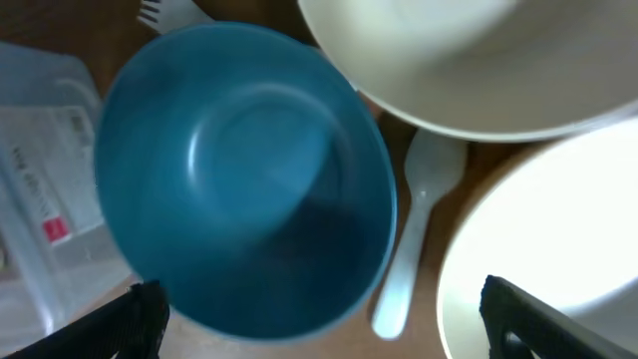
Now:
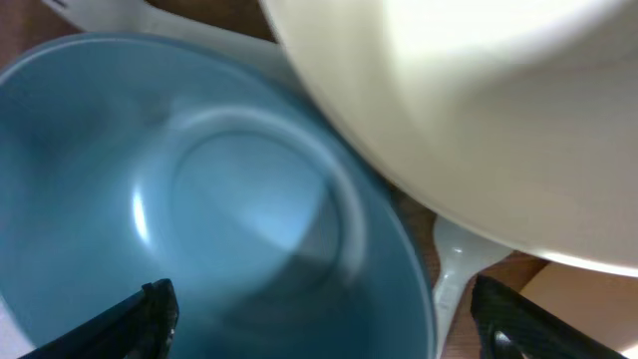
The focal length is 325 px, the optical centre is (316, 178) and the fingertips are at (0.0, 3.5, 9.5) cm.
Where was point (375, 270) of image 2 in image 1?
[364, 208]
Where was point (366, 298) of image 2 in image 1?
[357, 232]
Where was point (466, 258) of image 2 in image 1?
[432, 182]
